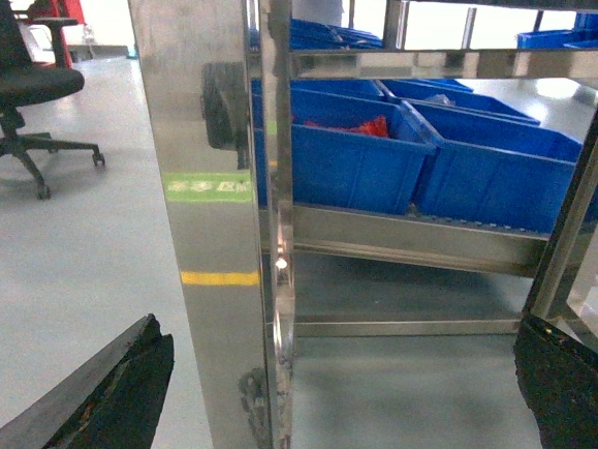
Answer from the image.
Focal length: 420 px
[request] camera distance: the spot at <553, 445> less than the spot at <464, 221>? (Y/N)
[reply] Y
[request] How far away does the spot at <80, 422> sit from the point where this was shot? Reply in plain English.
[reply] It's 6.6 cm away.
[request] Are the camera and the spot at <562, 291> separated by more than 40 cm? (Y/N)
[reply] Y
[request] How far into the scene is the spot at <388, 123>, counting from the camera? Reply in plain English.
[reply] 110.5 cm, roughly.
